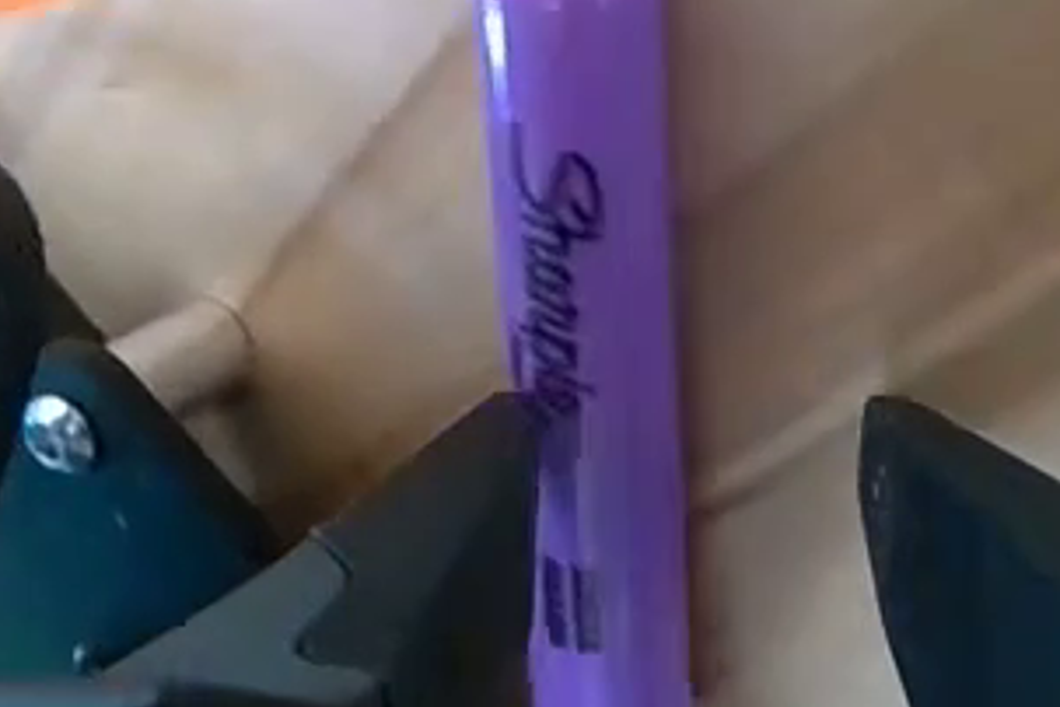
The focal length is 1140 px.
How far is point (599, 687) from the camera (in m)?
0.119
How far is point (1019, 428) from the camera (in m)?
0.109
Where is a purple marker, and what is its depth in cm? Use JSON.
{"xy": [613, 652], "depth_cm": 11.8}
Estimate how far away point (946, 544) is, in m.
0.086
